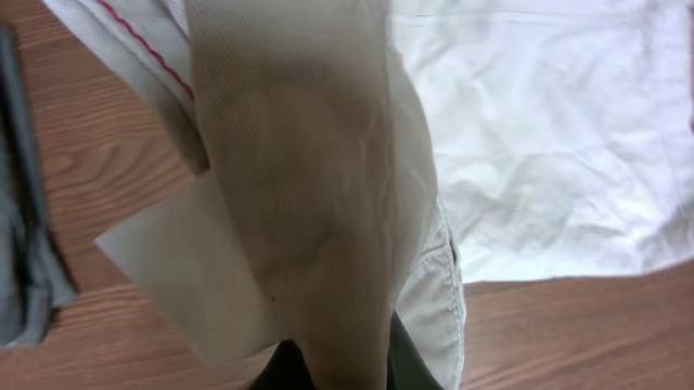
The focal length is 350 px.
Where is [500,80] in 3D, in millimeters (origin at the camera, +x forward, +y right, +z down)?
(276, 120, -91)

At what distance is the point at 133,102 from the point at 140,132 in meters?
0.03

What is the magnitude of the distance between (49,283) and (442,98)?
0.36m

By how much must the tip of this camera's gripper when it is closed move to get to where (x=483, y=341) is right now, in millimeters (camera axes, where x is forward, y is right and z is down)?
(250, 134, 110)

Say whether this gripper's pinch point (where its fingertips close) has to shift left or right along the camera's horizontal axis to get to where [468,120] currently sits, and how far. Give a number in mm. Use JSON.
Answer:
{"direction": "right", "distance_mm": 93}

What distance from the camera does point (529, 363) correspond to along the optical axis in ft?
1.16

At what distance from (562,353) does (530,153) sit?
8.52 inches

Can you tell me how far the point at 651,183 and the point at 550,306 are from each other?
0.14 m

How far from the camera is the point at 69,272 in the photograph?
0.31 meters

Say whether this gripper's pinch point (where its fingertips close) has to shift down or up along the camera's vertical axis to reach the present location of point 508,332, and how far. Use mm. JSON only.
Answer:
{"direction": "down", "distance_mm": 101}

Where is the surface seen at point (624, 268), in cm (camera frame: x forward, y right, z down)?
(33.4, 26.5, 6.9)

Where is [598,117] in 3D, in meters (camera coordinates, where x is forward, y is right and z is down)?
(0.297, 0.213, -0.067)

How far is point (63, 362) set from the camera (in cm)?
32.7

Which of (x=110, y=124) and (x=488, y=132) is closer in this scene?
(x=488, y=132)

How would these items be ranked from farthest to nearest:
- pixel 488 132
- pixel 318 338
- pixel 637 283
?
pixel 637 283 > pixel 488 132 > pixel 318 338

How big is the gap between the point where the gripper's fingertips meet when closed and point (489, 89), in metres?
0.24

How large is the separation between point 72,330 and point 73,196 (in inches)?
5.01

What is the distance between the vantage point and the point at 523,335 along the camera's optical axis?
0.35 metres

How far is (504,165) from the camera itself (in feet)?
0.91

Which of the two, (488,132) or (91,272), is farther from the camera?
(91,272)

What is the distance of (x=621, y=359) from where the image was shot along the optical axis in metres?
0.36

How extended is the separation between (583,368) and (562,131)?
0.814 ft

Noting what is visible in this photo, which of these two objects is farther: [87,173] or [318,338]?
[87,173]

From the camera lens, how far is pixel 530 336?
347 millimetres

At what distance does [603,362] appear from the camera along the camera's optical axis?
357mm

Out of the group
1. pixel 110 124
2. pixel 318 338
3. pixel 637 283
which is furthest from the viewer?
pixel 637 283

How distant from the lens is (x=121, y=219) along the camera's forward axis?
30.7cm
